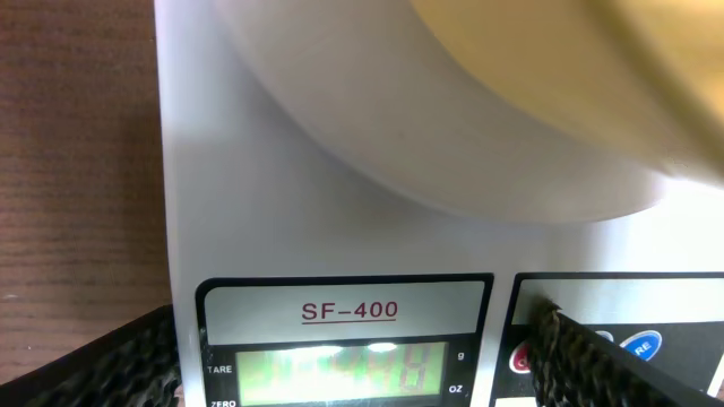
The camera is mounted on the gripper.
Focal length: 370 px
What lateral offset separates the red button from the gripper's fingertips, in mm? 41 mm right
How big is the sideways gap from the hand to the scale at [347, 288], and which way, in mm? 3 mm left
Compute the displacement from the fingertips to the display at [318, 373] in the end-effector frame. Measure in mm. 10 mm left, 4 mm down and 9 mm back
